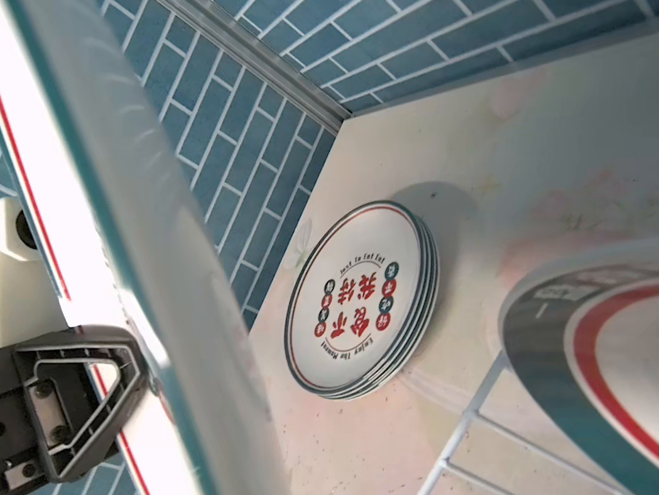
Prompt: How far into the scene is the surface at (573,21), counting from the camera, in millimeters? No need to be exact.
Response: 434 mm

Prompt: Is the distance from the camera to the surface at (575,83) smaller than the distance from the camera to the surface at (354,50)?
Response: yep

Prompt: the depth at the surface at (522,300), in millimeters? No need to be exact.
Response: 148 mm

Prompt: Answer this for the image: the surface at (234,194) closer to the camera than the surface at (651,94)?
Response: nope

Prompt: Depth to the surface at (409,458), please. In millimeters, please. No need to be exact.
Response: 355 mm

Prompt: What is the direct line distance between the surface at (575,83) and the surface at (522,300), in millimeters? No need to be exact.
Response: 327 mm

